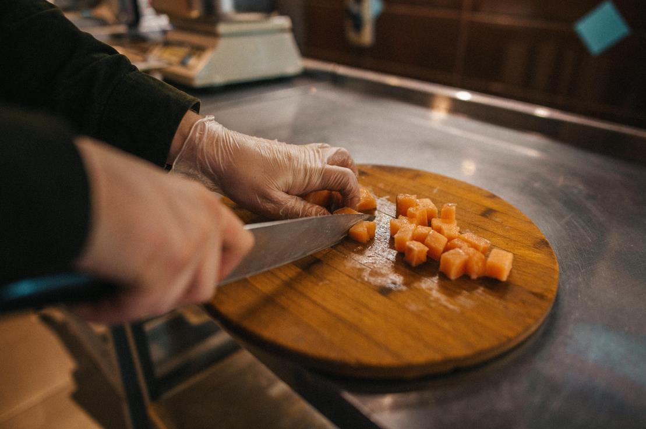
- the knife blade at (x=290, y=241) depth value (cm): 44
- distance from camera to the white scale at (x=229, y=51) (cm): 90
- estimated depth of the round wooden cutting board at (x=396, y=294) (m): 0.42
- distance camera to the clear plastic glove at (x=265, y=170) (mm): 492
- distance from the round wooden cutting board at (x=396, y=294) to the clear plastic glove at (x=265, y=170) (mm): 165
